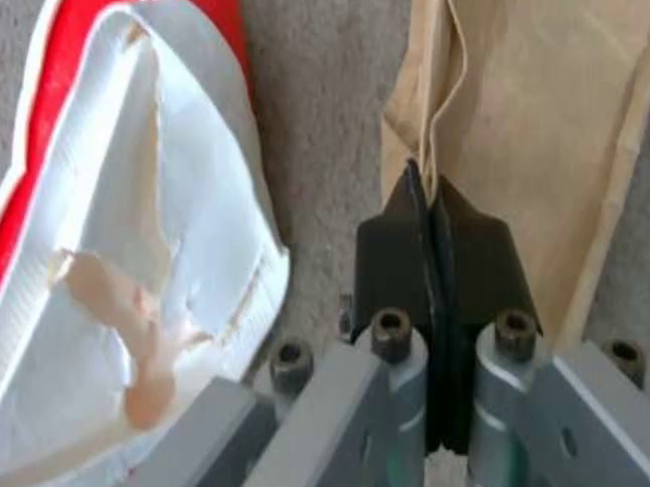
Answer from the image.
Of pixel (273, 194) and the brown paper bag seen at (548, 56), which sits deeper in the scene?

pixel (273, 194)

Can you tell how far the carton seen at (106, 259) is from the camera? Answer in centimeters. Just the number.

14.1

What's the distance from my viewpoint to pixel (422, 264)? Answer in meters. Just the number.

0.108

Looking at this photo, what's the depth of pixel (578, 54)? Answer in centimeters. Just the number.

14.3

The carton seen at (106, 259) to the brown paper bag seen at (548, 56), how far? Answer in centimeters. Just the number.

13.7

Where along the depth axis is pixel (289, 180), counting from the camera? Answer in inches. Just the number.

6.9

